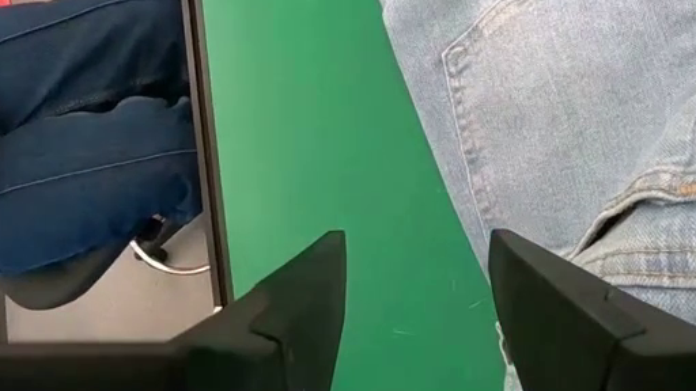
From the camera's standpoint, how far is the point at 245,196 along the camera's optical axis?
0.330m

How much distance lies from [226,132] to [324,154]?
85mm

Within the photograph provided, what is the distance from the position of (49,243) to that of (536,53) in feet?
2.369

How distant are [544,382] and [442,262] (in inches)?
7.40

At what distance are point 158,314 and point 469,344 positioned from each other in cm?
142.3

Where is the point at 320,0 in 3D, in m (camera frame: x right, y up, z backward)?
(-0.019, 0.137, -0.305)

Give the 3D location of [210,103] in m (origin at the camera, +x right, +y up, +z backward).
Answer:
(-0.105, 0.071, -0.344)

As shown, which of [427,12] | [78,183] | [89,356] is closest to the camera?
[89,356]

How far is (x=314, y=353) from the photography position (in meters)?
0.073

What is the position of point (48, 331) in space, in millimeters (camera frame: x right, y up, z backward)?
(-1089, -496, -1702)

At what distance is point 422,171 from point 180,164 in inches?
21.00

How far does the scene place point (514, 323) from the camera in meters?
0.097

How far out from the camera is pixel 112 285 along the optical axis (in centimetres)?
156.7

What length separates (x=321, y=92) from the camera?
304 millimetres

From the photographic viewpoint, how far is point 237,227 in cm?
33.3

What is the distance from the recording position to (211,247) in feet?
1.130

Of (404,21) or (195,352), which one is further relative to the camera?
(404,21)

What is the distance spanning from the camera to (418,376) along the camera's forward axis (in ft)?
0.913

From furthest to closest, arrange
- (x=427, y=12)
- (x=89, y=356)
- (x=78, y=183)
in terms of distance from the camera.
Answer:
1. (x=78, y=183)
2. (x=427, y=12)
3. (x=89, y=356)

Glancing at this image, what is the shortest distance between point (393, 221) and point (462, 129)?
0.073 metres

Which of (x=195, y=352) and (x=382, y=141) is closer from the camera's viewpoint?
(x=195, y=352)

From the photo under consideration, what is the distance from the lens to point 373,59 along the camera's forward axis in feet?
0.946
